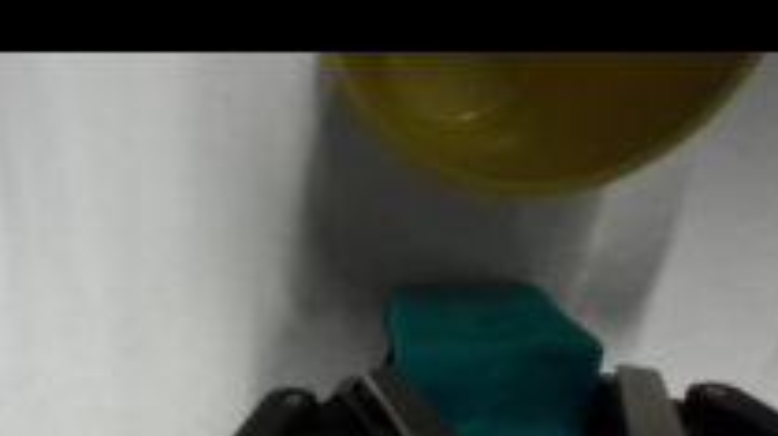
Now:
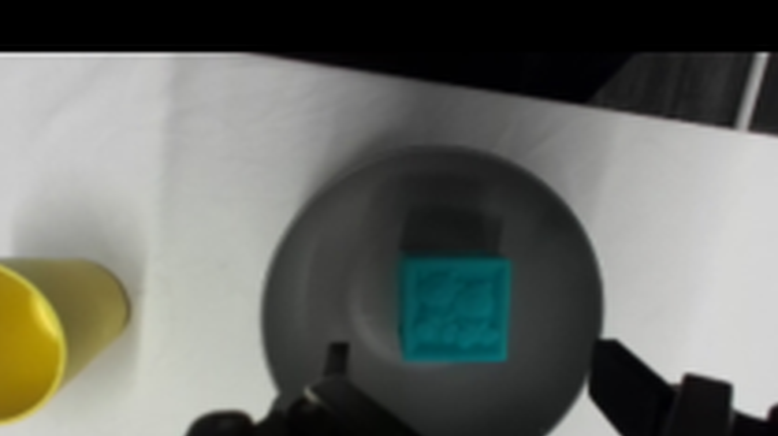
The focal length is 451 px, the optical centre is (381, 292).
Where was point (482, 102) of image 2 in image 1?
out of view
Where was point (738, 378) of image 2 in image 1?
out of view
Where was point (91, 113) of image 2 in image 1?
out of view
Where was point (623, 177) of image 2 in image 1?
out of view
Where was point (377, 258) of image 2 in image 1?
out of view
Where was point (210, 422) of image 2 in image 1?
on the gripper
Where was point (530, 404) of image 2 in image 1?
out of view
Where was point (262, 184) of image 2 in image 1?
out of view
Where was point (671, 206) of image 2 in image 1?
out of view
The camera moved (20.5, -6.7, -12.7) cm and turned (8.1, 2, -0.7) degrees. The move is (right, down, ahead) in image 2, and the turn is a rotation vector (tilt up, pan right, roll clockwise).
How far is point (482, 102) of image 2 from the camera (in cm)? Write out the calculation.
Same point in image 1: out of view, so can't triangulate
Depth by eye ≈ 26.7 cm
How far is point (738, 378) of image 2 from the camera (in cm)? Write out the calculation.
Same point in image 1: out of view, so can't triangulate
Depth by eye ≈ 30.8 cm
